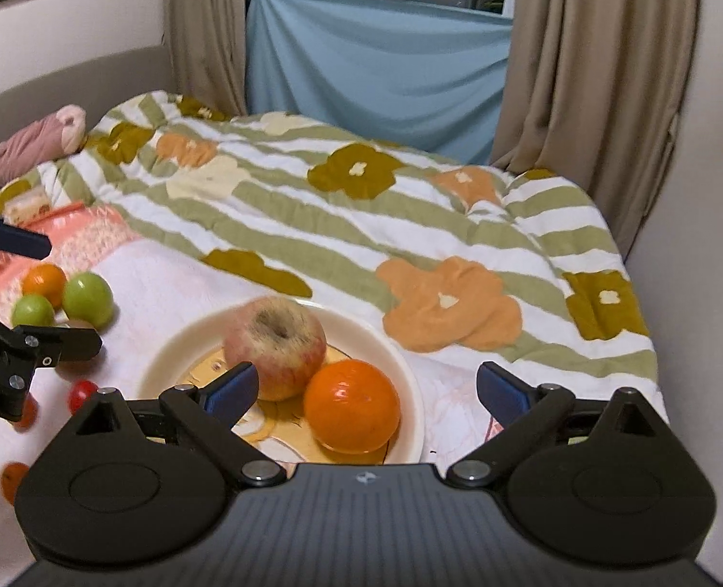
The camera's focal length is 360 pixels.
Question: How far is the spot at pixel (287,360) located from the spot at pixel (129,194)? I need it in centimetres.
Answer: 94.6 cm.

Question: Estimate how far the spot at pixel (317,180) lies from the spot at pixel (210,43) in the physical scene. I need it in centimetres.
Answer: 99.3 cm.

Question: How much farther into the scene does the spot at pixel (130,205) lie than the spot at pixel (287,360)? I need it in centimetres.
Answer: 59.0 cm.

